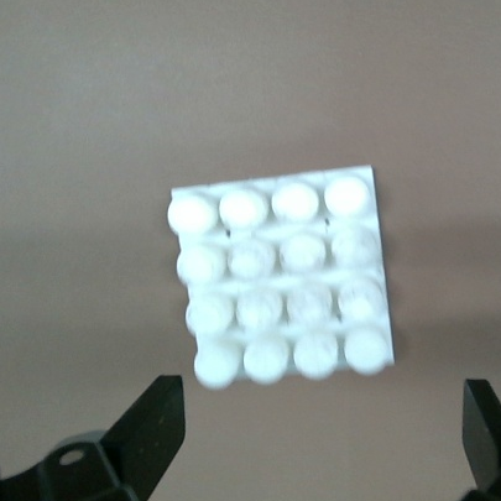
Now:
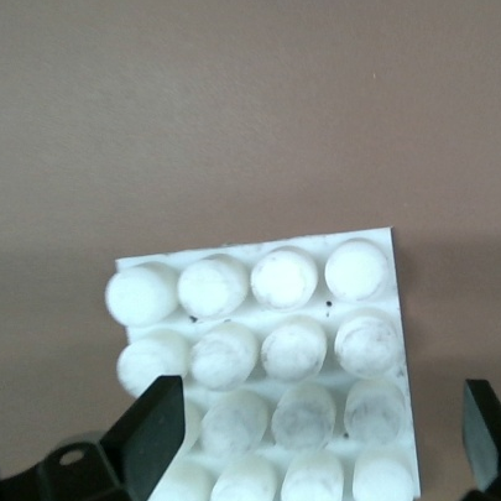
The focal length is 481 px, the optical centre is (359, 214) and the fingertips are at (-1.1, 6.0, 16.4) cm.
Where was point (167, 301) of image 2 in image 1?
[211, 218]
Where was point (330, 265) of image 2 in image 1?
[328, 192]
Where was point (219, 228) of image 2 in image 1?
[246, 166]
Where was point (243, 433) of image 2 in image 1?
[266, 311]
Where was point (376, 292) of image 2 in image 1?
[362, 212]
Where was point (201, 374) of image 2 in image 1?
[236, 269]
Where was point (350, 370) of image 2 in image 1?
[343, 266]
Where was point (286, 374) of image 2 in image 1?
[297, 268]
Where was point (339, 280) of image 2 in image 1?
[335, 202]
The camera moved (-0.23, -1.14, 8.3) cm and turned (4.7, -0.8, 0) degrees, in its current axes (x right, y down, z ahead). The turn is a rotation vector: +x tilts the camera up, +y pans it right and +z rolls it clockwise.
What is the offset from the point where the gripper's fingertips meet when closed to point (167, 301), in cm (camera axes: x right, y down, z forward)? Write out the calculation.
In image 1: (211, 218)
Lens distortion: small
With the camera's turn undone = (211, 218) rotated by (-4.7, 0.8, 0) degrees = (218, 257)
Disparity in x = 218 − 167 = 51 px
Pixels from centre = 218 − 359 = -141 px
Depth = (focal length × move right − pixels from centre × move ahead) ÷ disparity = (481 × (-0.23) − (-141) × 8.3) ÷ 51 = (-110.63 − (-1170.3)) ÷ 51 = 1059.67 ÷ 51 = 20.8 cm
Right of the camera = (x − centre x) × depth ÷ focal length = (167 − 359) × 20.8 ÷ 481 = -8.3 cm
Down from the camera = (y − centre y) × depth ÷ focal length = (301 − 214) × 20.8 ÷ 481 = 3.8 cm
Offset = (right, down, depth) − fingertips = (-8.3, 3.8, 20.8) − (-1.1, 6.0, 16.4) = (-7.2, -2.2, 4.4) cm
Between the fingers? no
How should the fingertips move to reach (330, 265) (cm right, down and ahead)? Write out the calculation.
In image 1: (328, 192)
Lens distortion: small
With the camera's turn undone = (328, 192) rotated by (-4.7, 0.8, 0) degrees = (335, 231)
Disparity in y = 231 − 265 = -34 px
Pixels from centre = 231 − 214 = 17 px
Depth = (focal length × move down − pixels from centre × move ahead) ÷ disparity = (481 × (-1.14) − 17 × 8.3) ÷ (-34) = (-548.34 − 141.1) ÷ (-34) = -689.44 ÷ (-34) = 20.3 cm
Right of the camera = (x − centre x) × depth ÷ focal length = (330 − 359) × 20.3 ÷ 481 = -1.2 cm
Down from the camera = (y − centre y) × depth ÷ focal length = (265 − 214) × 20.3 ÷ 481 = 2.2 cm
Offset = (right, down, depth) − fingertips = (-1.2, 2.2, 20.3) − (-1.1, 6.0, 16.4) = (-0.1, -3.8, 3.9) cm
Between the fingers? no
